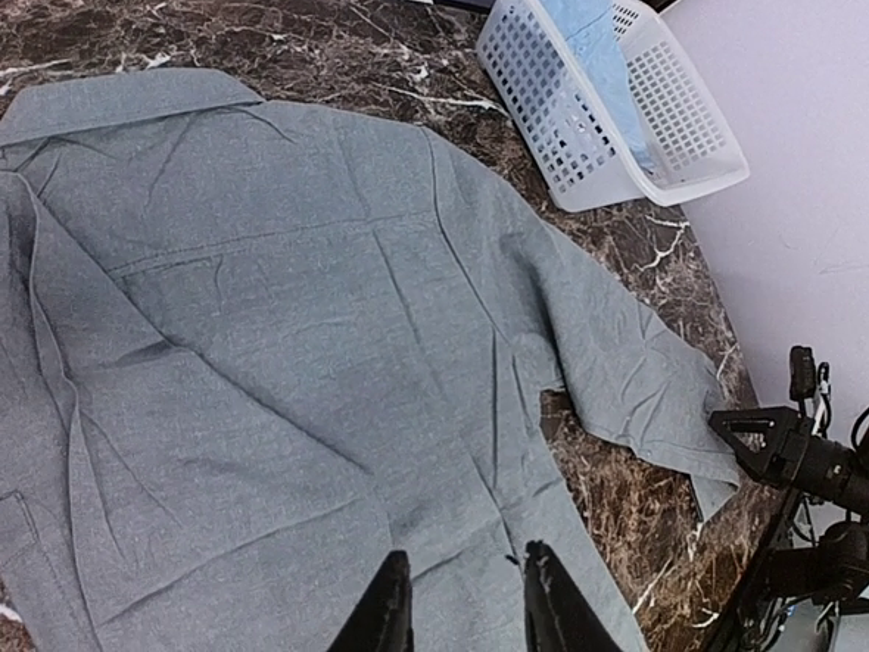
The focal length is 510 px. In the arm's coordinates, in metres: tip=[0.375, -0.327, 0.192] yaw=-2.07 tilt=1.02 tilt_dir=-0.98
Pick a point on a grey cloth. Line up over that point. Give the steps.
Grey cloth: pixel (289, 321)
Going straight down, the gripper lands at: (262, 532)
Gap right in the image ≈ 0.005 m
Gap up in the image ≈ 0.113 m
Image right, in the arm's axes = (cos(yaw), sin(yaw)) = (cos(-2.07), sin(-2.07)) = (-0.479, -0.878)
Image up, in the arm's axes = (-sin(yaw), cos(yaw)) = (0.878, -0.479)
Move = gap right · image right + gap up · image up = 0.005 · (-0.479, -0.878) + 0.113 · (0.878, -0.479) = (0.097, -0.059) m
Goal = tip + move = (0.375, -0.327) + (0.097, -0.059) = (0.472, -0.386) m
Distance to move = √(0.097² + (-0.059)²) = 0.114 m
Lined up already (within 0.02 m)? 0.114 ≥ 0.02, so no
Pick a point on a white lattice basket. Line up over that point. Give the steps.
White lattice basket: pixel (586, 165)
Going straight down, the gripper lands at: (262, 532)
Gap right in the image ≈ 0.200 m
Gap up in the image ≈ 0.272 m
Image right, in the arm's axes = (cos(yaw), sin(yaw)) = (cos(-2.07), sin(-2.07)) = (-0.479, -0.878)
Image up, in the arm's axes = (-sin(yaw), cos(yaw)) = (0.878, -0.479)
Move = gap right · image right + gap up · image up = 0.200 · (-0.479, -0.878) + 0.272 · (0.878, -0.479) = (0.143, -0.306) m
Goal = tip + move = (0.375, -0.327) + (0.143, -0.306) = (0.518, -0.633) m
Distance to move = √(0.143² + (-0.306)²) = 0.338 m
Lined up already (within 0.02 m)? 0.338 ≥ 0.02, so no
